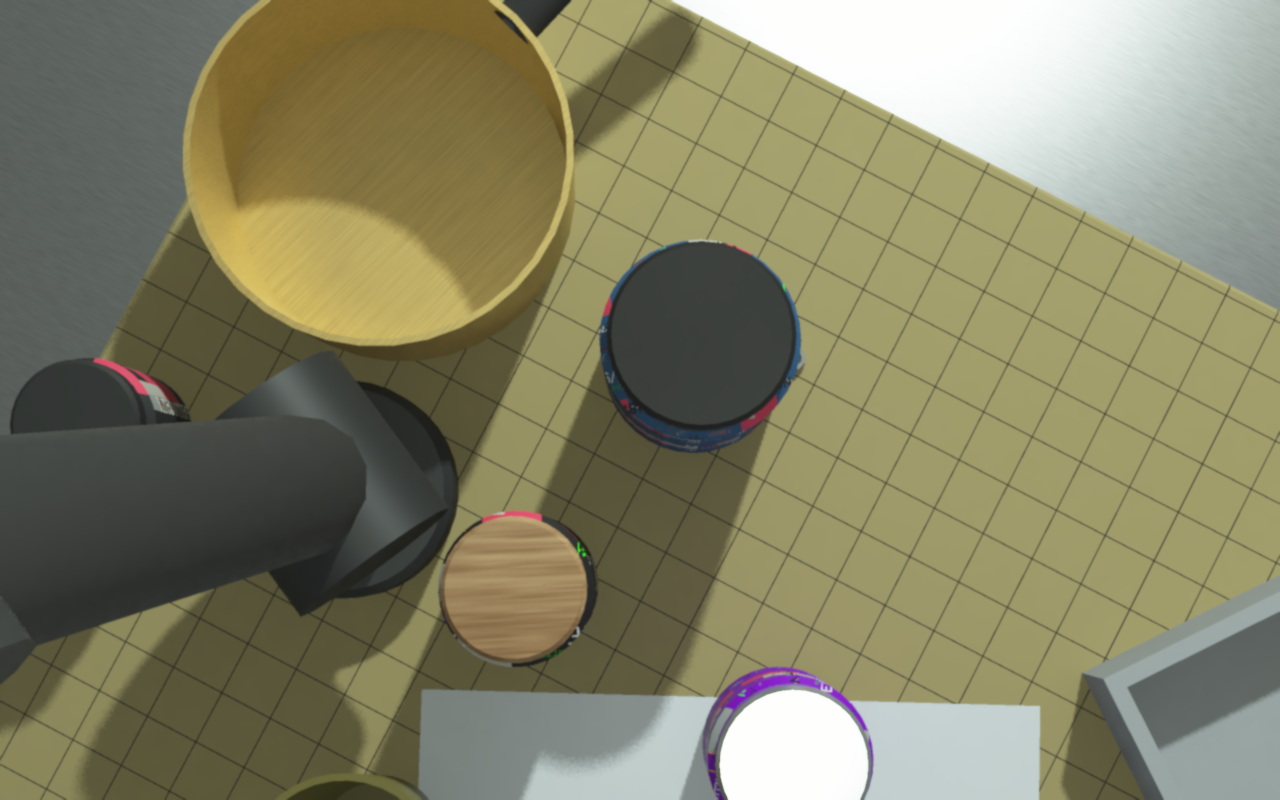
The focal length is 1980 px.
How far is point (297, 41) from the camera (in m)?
0.929
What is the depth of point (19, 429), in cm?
84.9
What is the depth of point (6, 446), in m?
0.515
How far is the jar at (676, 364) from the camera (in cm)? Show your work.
Actual size: about 9.0 cm
Opposite edges: (623, 418), (771, 270)
Apparent size = sqrt((771 - 623)^2 + (418 - 270)^2) = 209 px
Distance from the camera = focal length * actual size / apparent size = 1980 * 9.0 / 209 = 85.3 cm
